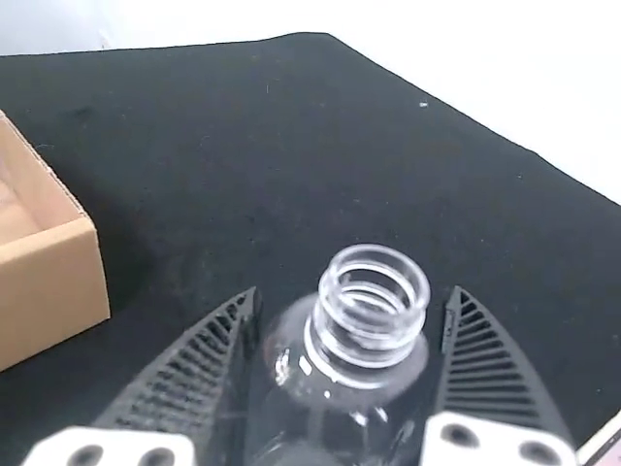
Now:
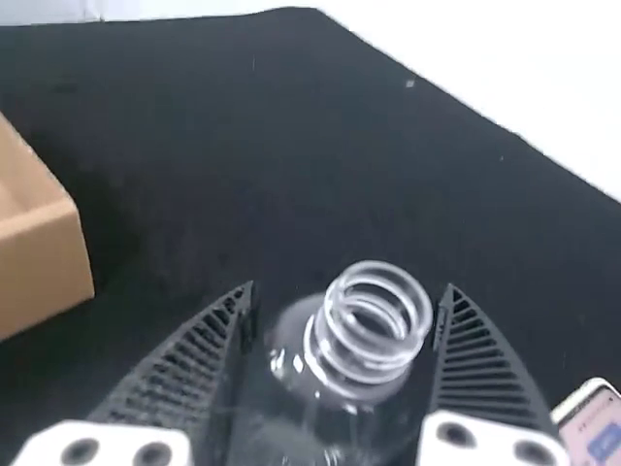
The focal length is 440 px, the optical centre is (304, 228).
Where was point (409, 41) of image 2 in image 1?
[420, 62]
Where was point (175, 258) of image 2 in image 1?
[191, 278]
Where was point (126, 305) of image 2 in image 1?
[142, 326]
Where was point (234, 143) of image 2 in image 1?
[248, 163]
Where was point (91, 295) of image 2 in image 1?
[107, 317]
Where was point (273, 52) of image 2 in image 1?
[285, 76]
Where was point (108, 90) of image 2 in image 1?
[124, 114]
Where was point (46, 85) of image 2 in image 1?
[63, 110]
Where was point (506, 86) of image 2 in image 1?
[519, 104]
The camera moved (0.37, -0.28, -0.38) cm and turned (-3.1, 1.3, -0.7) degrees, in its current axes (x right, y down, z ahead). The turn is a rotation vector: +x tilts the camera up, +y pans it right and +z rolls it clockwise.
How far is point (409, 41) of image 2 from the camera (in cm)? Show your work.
In image 1: (420, 62)
Lens distortion: small
Corrected for the turn = (420, 62) rotated by (3.1, -1.3, 0.7) degrees = (414, 37)
Shift in x = 414 − 409 = 5 px, too small to triangulate
Estimated depth ≈ 47.2 cm
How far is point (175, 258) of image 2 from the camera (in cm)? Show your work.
In image 1: (191, 278)
Lens distortion: small
Corrected for the turn = (191, 278) rotated by (3.1, -1.3, 0.7) degrees = (180, 253)
Shift in x = 180 − 175 = 5 px, too small to triangulate
Estimated depth ≈ 21.9 cm
